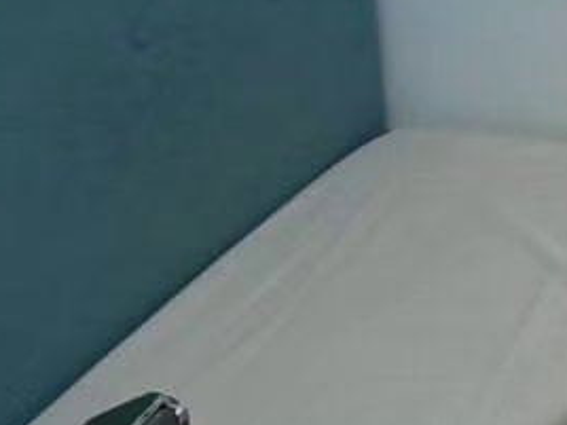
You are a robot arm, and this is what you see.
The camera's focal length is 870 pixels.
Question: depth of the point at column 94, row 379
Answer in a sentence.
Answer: In this image, the depth of the point at column 94, row 379 is roughly 859 millimetres.

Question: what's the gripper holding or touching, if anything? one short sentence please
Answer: it's hard to tell, since only a dark, shiny-edged tip shows at the bottom of the photo.

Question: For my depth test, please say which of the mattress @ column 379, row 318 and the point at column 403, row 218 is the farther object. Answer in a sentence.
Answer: Given the mattress @ column 379, row 318 and the point at column 403, row 218, the farther one from the lens is the point at column 403, row 218.

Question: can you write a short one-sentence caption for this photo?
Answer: a pale, slightly wrinkled bed-like surface meets a teal panel and a light wall in the corner.

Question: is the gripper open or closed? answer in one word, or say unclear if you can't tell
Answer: unclear

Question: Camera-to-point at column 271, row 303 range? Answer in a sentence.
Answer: From the viewpoint of this photo, the point at column 271, row 303 is 900 millimetres away.

